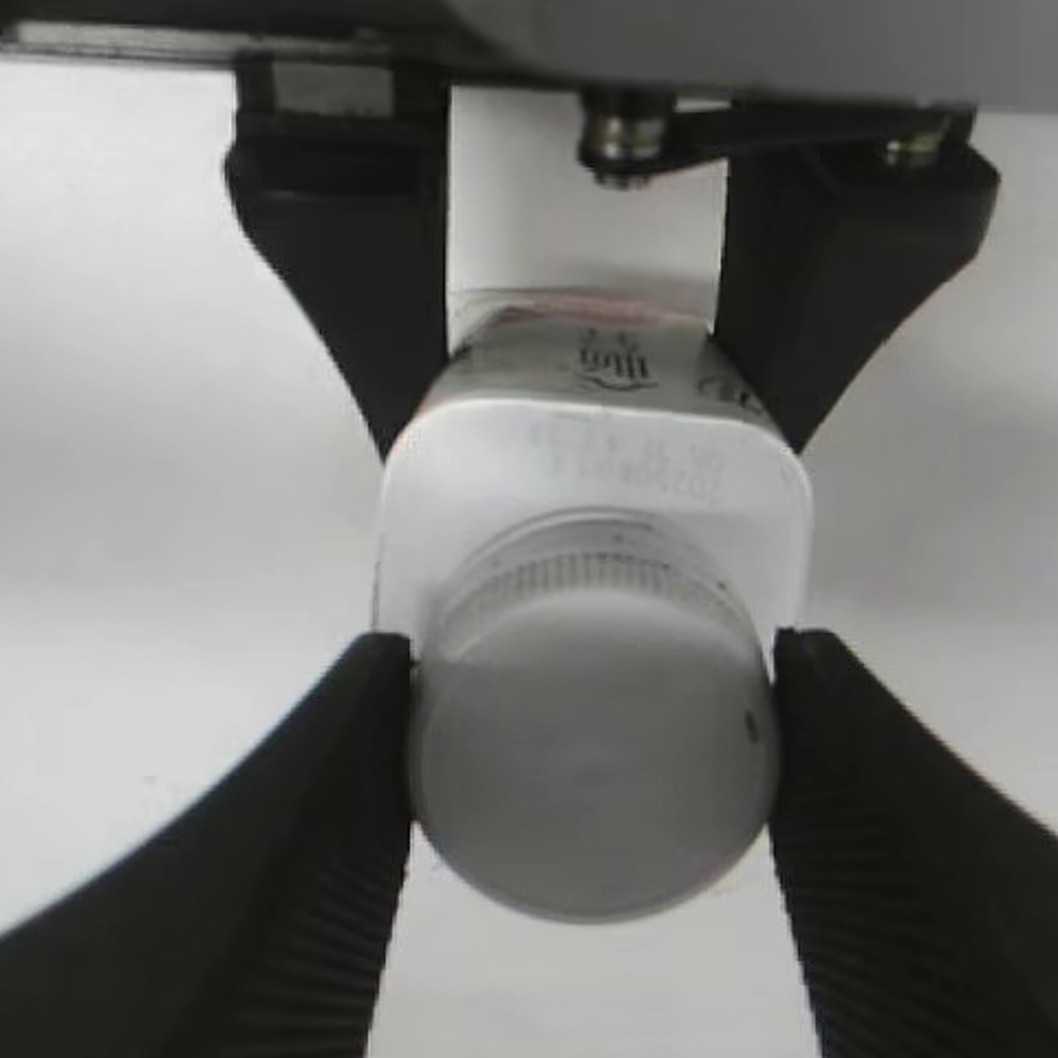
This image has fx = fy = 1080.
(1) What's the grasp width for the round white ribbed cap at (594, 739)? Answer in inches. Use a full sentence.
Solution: Width-wise, the round white ribbed cap at (594, 739) comes in at 1.4 inches.
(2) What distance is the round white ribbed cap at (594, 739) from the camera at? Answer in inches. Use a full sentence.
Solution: The round white ribbed cap at (594, 739) sits 4.3 inches from the camera.
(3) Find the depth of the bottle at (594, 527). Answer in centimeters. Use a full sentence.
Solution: From where the picture was taken, the bottle at (594, 527) is about 12.3 centimeters away.
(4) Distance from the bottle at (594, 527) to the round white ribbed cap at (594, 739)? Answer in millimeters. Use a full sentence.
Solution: Going straight from the round white ribbed cap at (594, 739) to the bottle at (594, 527) covers 25 millimeters.
